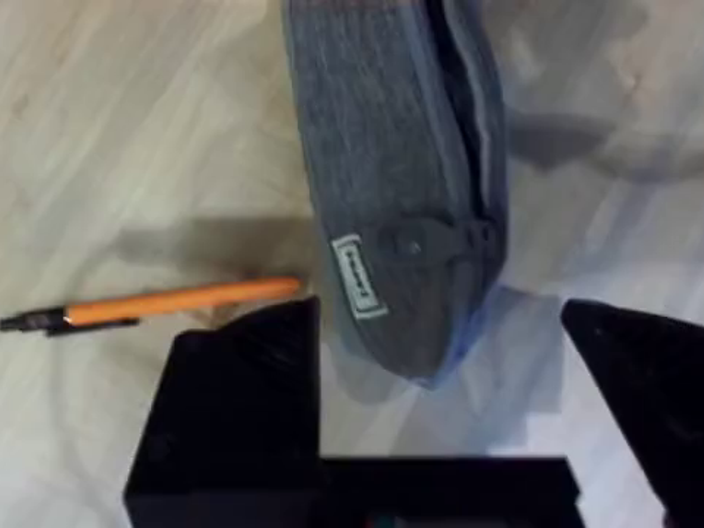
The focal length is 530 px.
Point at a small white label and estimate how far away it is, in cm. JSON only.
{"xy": [367, 307], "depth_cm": 23.0}
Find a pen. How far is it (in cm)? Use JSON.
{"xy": [116, 313], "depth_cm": 25.9}
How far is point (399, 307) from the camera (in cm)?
22.2
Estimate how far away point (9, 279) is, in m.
0.265
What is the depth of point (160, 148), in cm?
27.3
